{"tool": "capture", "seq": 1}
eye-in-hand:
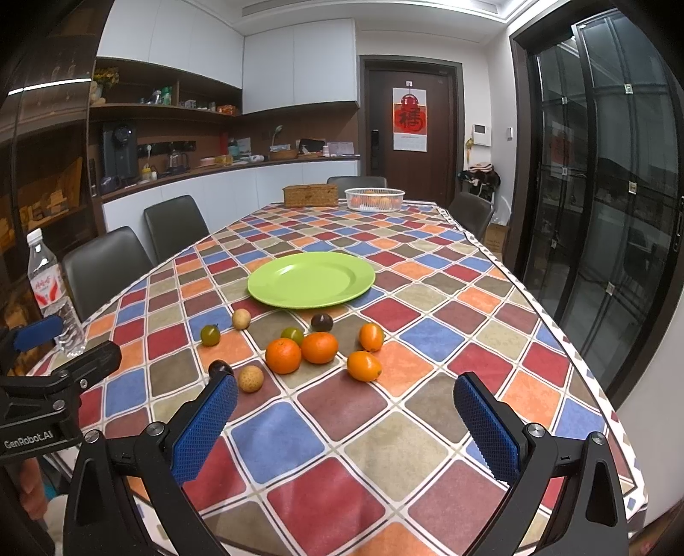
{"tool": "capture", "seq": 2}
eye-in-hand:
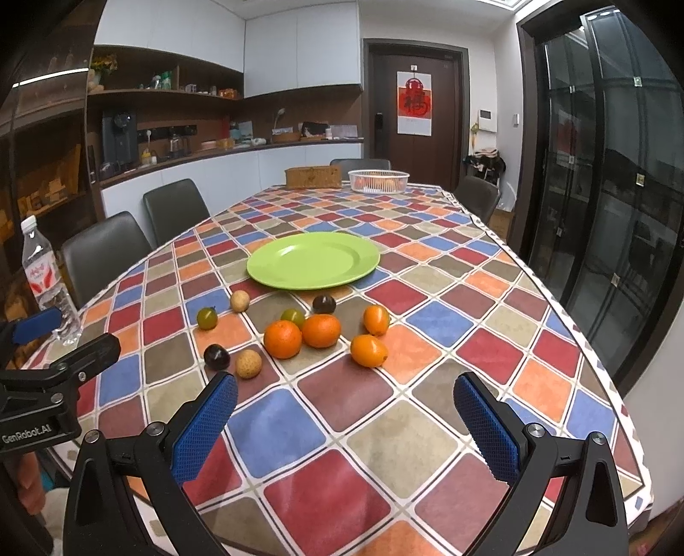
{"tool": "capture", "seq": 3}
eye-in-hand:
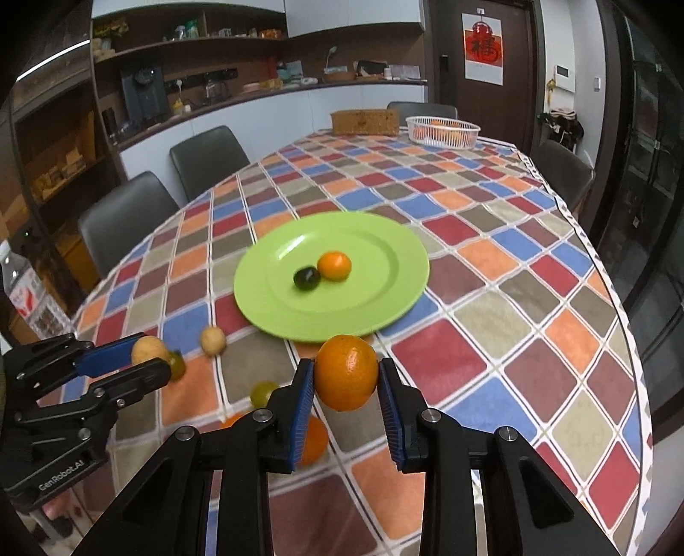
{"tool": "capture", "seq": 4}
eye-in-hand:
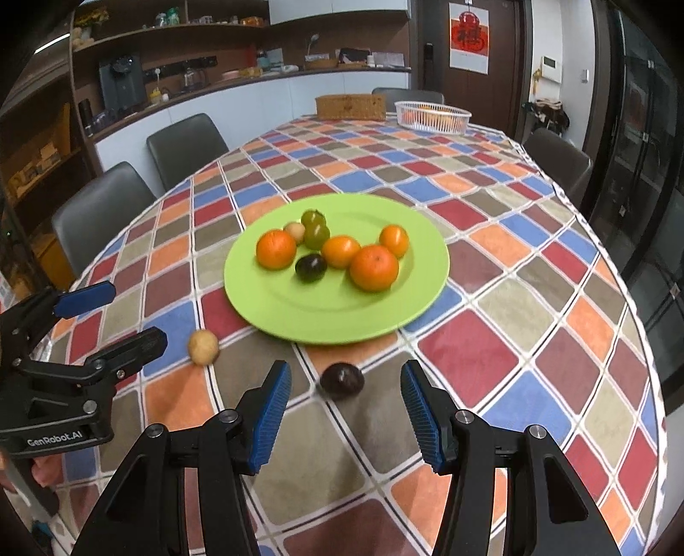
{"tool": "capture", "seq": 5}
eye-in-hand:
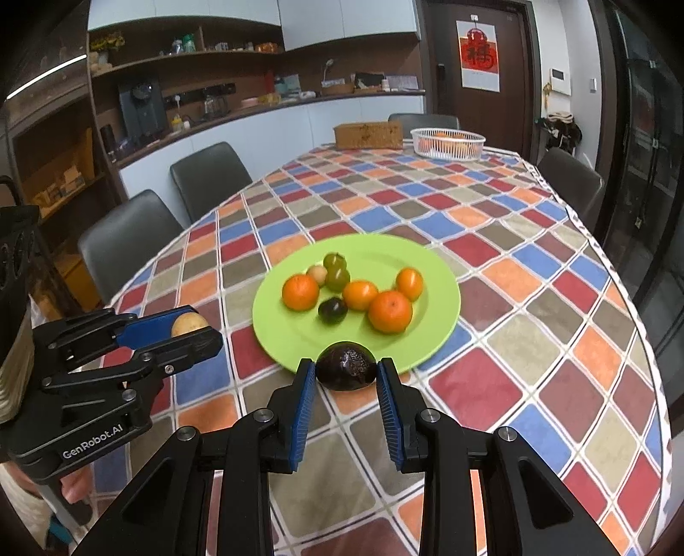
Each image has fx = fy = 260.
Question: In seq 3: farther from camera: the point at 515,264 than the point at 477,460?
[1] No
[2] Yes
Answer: 2

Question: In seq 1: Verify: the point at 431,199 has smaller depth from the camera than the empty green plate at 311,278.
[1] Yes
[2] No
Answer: 2

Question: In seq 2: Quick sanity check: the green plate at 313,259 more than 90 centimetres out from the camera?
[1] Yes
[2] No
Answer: 2

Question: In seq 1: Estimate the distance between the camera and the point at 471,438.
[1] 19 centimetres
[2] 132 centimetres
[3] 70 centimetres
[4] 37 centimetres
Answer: 1

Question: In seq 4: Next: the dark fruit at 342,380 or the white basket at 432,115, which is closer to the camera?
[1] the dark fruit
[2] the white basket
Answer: 1

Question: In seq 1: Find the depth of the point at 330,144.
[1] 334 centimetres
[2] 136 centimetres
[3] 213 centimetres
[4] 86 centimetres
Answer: 3

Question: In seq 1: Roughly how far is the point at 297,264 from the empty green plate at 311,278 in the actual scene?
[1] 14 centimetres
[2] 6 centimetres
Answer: 2

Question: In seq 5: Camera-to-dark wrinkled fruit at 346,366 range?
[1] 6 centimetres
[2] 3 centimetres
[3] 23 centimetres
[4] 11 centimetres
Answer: 4

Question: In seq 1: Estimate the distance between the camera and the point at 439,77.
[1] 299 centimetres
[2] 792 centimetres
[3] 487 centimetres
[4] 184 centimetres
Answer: 4

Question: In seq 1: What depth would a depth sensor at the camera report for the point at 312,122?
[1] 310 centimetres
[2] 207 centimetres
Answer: 2

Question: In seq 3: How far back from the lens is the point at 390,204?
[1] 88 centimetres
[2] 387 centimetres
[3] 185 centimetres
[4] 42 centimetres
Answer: 4

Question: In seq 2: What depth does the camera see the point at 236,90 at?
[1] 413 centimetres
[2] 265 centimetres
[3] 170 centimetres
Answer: 3

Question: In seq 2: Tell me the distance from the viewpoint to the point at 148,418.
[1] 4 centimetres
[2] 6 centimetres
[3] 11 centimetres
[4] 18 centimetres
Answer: 4

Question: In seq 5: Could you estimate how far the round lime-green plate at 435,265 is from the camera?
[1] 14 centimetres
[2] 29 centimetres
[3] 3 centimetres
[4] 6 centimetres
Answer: 2

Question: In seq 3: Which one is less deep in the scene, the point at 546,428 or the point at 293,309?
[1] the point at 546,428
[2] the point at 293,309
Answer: 1

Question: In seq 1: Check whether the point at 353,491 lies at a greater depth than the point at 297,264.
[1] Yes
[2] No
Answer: 2

